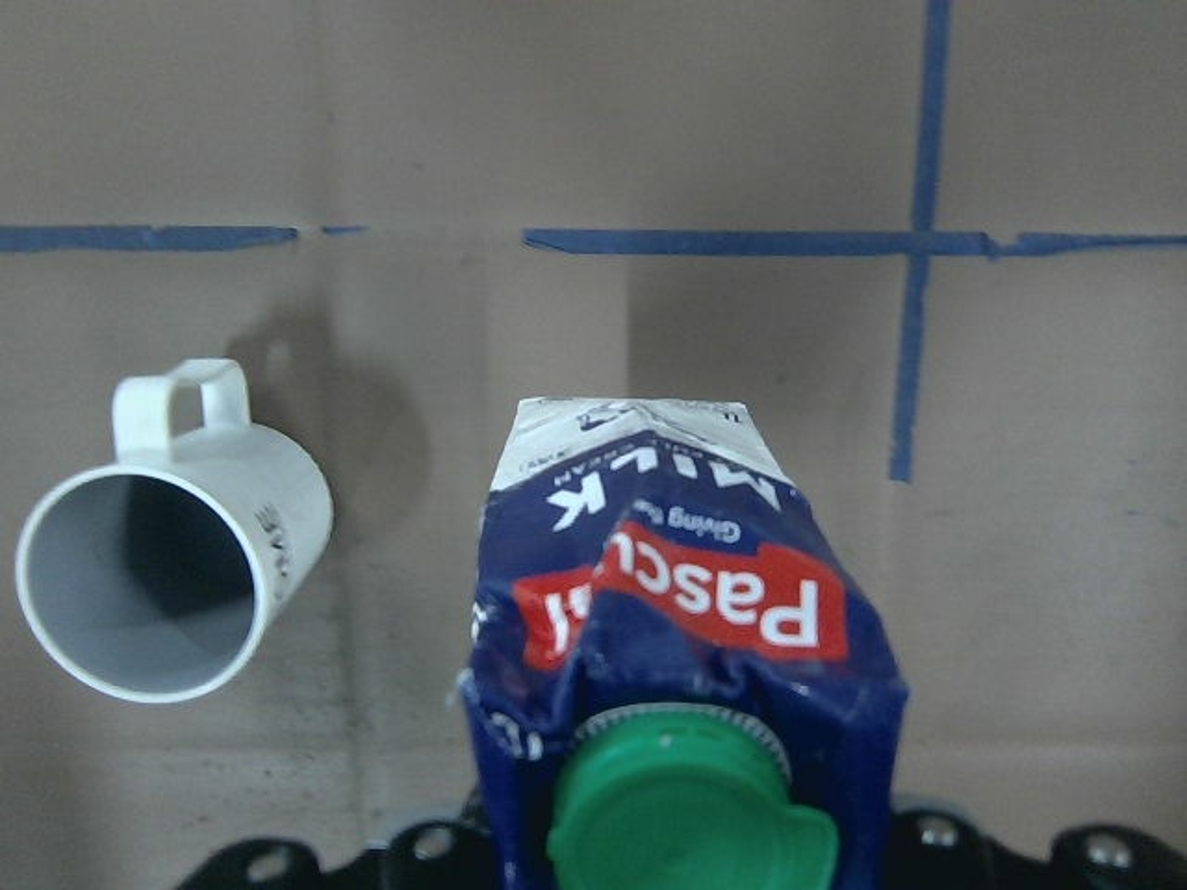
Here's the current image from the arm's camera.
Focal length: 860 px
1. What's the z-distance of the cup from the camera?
Maybe 0.334 metres.
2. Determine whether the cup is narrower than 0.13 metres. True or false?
true
